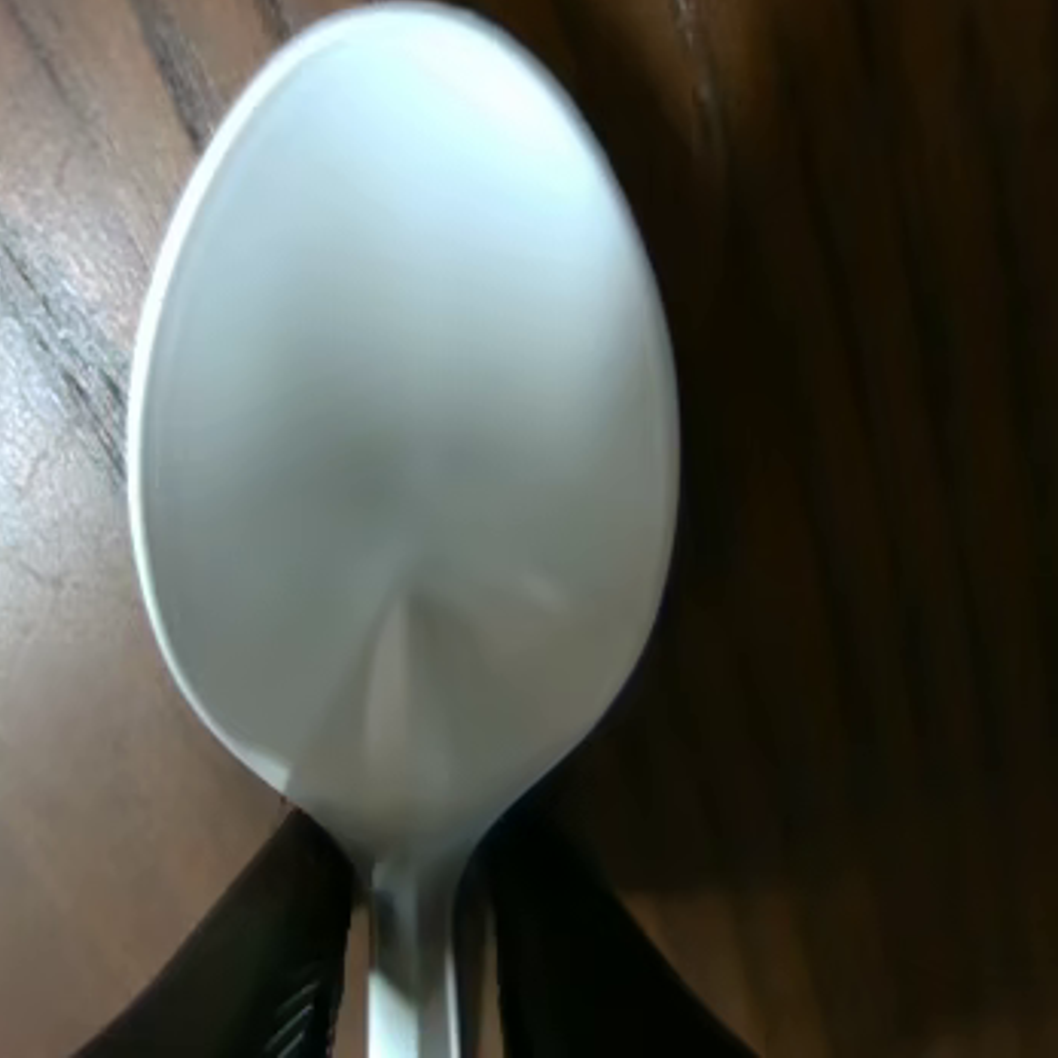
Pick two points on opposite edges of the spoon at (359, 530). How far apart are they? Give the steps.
Real size ≈ 4.1 cm
Endpoints: (132, 530), (672, 530)
Apparent size = 672 - 132 = 540 px
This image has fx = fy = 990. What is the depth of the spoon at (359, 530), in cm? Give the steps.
Depth = focal length × real size / apparent size = 990 × 4.1 / 540 = 7.5 cm
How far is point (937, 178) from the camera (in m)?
0.07
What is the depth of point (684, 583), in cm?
8.2
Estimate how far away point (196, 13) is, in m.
0.07
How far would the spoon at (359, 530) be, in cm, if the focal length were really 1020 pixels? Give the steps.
Depth = focal length × real size / apparent size = 1020 × 4.1 / 540 = 7.7 cm
